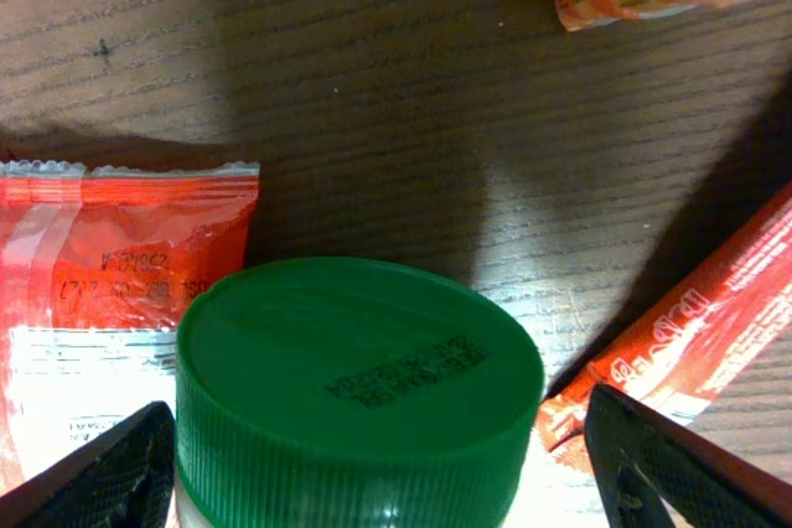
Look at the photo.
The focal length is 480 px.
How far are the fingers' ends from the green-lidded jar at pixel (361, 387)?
That's about 2.7 centimeters.
